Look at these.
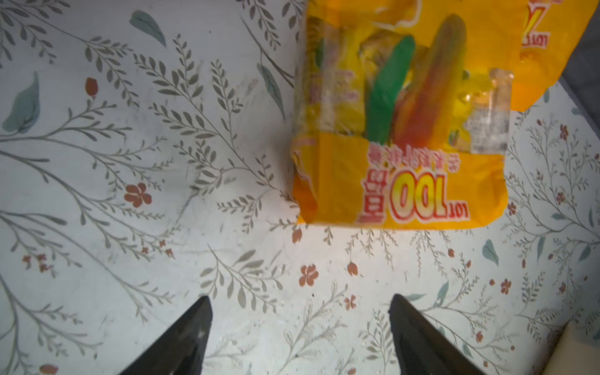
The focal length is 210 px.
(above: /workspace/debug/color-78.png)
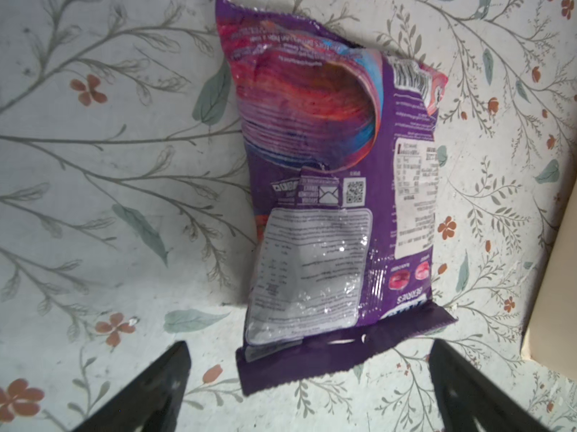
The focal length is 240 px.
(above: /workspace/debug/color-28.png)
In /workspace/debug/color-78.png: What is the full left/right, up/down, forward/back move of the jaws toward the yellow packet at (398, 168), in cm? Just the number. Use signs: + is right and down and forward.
[5.4, -4.5, 4.4]
